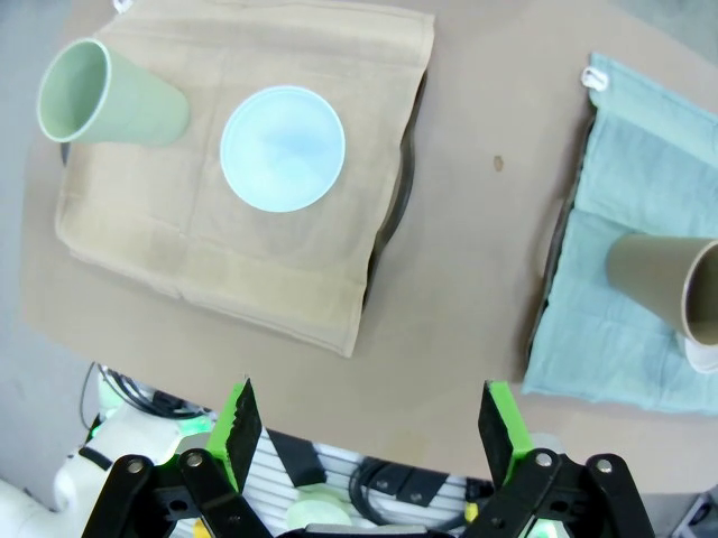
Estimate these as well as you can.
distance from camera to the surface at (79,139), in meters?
~0.255 meters
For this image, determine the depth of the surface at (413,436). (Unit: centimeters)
~44.7 centimeters
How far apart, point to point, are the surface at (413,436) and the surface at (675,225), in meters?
~0.395 meters
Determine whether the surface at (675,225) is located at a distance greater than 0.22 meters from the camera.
Yes
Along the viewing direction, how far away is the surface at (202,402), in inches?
~18.3 inches
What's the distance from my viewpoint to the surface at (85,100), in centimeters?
~29.2 centimeters
